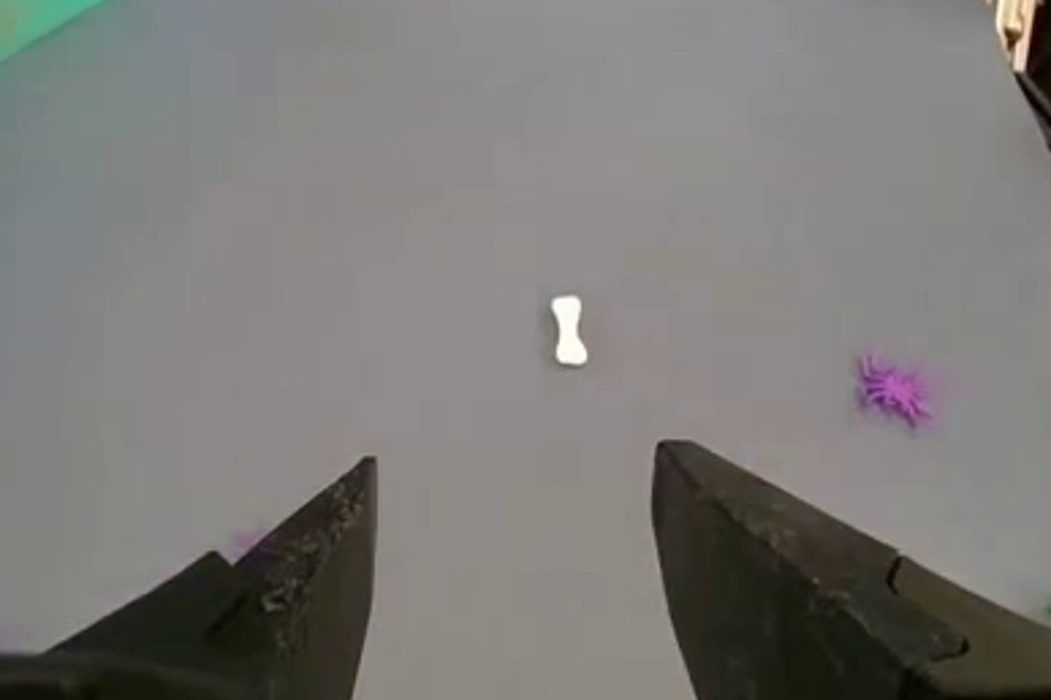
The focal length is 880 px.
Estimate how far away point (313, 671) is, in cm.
7.3
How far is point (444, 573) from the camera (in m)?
0.23
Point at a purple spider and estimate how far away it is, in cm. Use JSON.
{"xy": [892, 386], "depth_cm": 28.6}
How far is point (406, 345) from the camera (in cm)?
27.0
